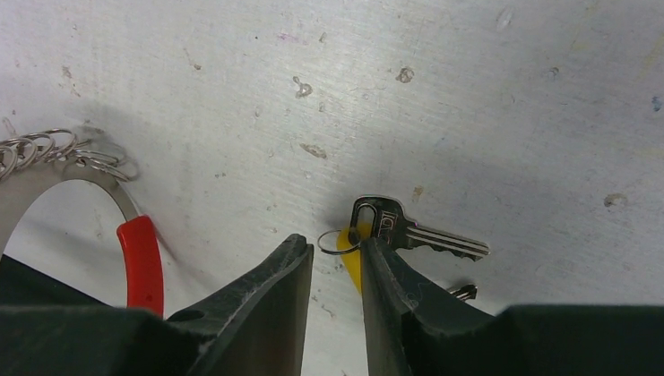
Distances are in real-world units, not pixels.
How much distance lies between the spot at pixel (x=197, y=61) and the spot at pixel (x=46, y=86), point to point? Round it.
Around 4 inches.
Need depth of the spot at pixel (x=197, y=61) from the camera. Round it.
I'd estimate 6 inches.
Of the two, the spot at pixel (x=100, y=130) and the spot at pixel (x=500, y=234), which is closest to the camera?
the spot at pixel (x=500, y=234)
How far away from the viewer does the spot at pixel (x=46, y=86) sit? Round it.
7 inches from the camera.
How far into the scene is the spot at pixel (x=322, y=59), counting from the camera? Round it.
Estimated at 5 inches.
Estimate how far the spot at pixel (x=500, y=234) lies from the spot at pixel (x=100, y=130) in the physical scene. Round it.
The distance is about 7 inches.
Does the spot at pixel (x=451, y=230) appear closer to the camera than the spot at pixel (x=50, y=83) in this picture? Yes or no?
yes
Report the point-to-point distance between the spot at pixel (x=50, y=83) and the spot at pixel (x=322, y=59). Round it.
That's roughly 5 inches.
